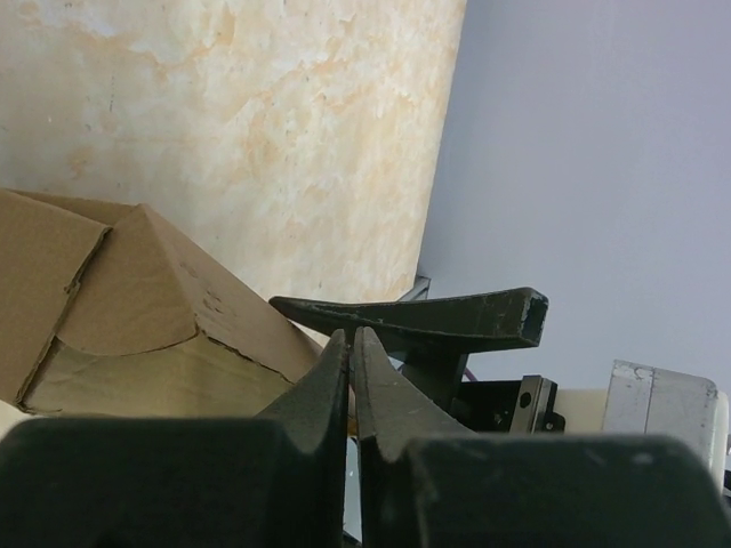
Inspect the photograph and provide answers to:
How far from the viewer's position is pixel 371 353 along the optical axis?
0.119m

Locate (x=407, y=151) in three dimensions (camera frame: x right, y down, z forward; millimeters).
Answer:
(47, -139, 559)

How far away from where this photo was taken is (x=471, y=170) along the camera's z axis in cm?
70.6

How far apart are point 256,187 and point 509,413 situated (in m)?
0.217

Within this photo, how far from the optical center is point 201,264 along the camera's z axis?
153 millimetres

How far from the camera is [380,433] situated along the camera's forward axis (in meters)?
0.074

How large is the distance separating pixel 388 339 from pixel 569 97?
0.537 meters

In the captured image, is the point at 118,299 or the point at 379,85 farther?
the point at 379,85

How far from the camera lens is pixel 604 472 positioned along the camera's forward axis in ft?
0.106

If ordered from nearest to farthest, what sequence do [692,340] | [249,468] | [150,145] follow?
[249,468], [150,145], [692,340]

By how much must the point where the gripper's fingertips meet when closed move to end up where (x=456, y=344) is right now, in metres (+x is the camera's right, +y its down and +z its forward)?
(0.040, 0.009, 0.051)

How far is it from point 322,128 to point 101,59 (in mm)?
196

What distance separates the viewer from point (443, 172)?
72.3cm

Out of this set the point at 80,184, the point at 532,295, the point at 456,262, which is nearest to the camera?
the point at 532,295

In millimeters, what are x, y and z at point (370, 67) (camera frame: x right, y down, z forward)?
(4, -180, 429)

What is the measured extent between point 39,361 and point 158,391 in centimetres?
4.5

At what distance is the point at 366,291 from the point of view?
564 millimetres

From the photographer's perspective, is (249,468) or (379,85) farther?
(379,85)

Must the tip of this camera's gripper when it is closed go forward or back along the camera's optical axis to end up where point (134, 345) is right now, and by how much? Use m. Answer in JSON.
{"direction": "back", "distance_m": 0.033}

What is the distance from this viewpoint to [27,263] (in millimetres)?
133

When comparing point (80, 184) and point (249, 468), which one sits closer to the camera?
point (249, 468)

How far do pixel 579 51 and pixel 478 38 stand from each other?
12.9 cm

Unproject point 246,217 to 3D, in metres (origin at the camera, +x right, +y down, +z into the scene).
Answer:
(-0.080, -0.038, 0.330)

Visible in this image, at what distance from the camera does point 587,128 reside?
62.5cm

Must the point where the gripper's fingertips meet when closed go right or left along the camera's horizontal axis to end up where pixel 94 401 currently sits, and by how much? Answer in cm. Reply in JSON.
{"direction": "left", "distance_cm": 7.5}

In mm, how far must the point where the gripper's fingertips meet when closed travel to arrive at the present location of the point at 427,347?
72

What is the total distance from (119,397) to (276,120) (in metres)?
0.231
